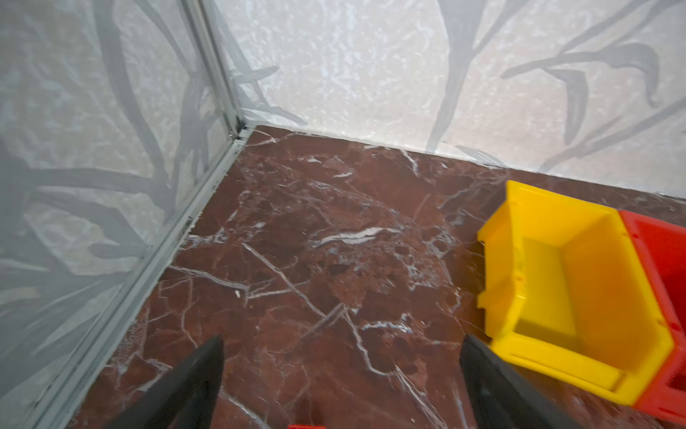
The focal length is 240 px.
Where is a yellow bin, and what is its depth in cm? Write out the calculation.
Position in the image: (575, 320)
Edge pixels: (544, 373), (606, 207)
Apparent span = √((606 − 544)² + (373 − 207)²) = 177 px
True span ≈ 18.9 cm
Depth = focal length × true span ÷ apparent span = 240 × 18.9 ÷ 177 = 25.6 cm
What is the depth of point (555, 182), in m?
0.405
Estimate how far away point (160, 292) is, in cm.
27.9
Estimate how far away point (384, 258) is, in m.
0.316
